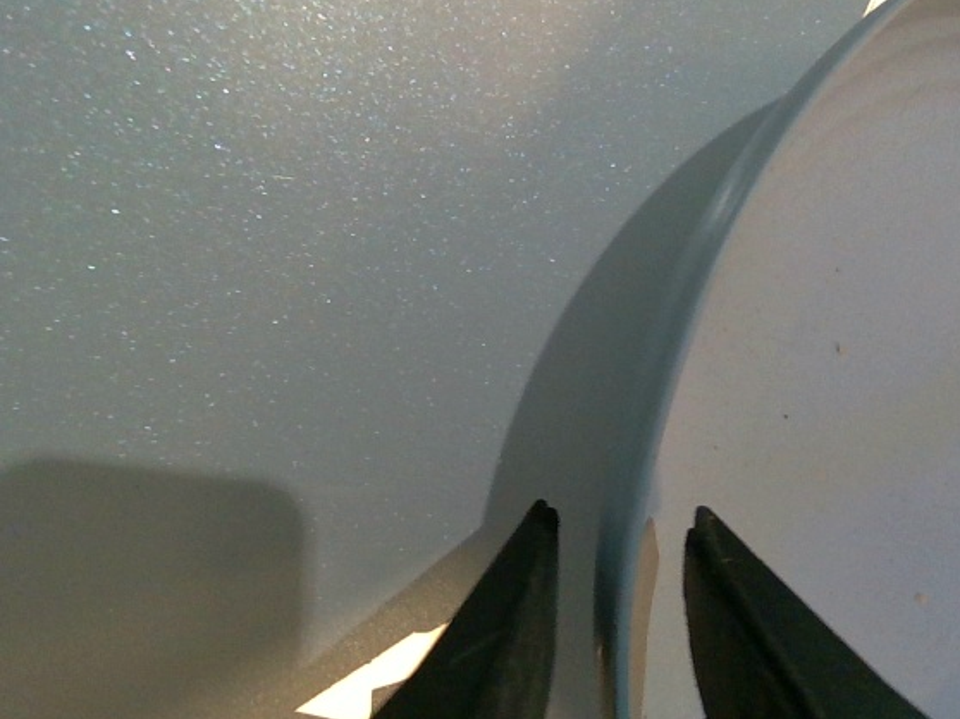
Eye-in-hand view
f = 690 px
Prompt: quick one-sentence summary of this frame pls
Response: Close-up of dark gripper fingers either side of the rim of a pale, plate-like dish on a glittery grey surface, with bright light and shadows across it.

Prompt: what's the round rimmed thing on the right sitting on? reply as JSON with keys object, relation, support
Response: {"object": "round pale plate-like dish", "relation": "on", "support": "grey speckled surface"}

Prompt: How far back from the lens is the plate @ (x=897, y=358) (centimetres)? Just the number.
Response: 13.7

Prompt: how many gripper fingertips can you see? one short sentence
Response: Two dark fingertips are visible.

